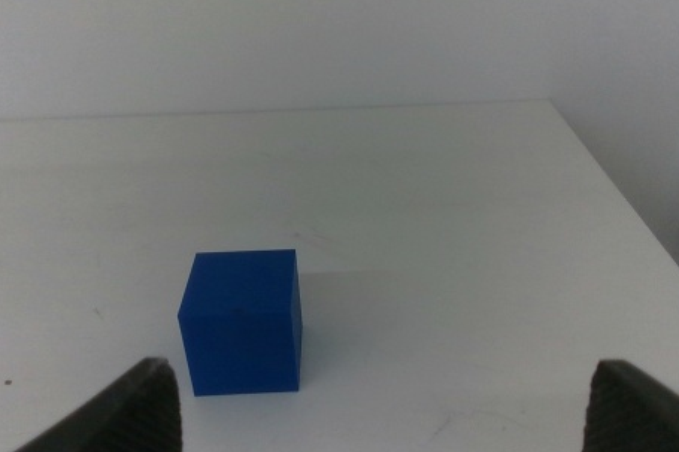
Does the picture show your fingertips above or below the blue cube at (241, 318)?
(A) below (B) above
(A) below
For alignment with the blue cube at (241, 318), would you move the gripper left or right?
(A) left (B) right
(A) left
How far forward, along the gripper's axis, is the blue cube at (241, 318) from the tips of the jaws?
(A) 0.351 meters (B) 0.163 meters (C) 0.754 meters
(B) 0.163 meters
